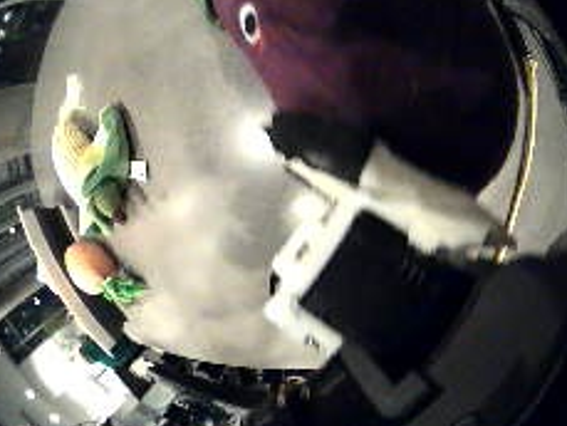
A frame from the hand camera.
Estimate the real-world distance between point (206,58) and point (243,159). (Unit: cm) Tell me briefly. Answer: Estimated: 8.1 centimeters.
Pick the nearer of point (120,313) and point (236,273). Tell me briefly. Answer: Point (236,273) is nearer.
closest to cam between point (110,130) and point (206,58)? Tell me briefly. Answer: The nearer one is point (206,58).
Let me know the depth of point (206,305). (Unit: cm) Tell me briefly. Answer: 20.9 centimeters from the camera.
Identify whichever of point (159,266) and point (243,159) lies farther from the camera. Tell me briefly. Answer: Point (159,266) is the farther one.
